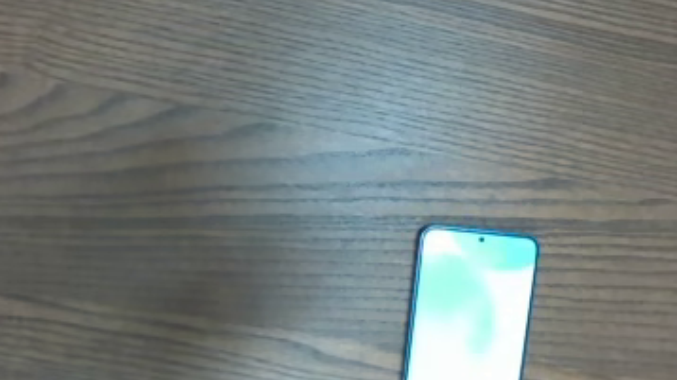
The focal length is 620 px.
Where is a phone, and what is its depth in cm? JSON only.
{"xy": [477, 265], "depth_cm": 37.3}
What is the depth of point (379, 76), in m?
0.363
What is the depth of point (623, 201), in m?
0.392
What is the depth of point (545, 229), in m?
0.386
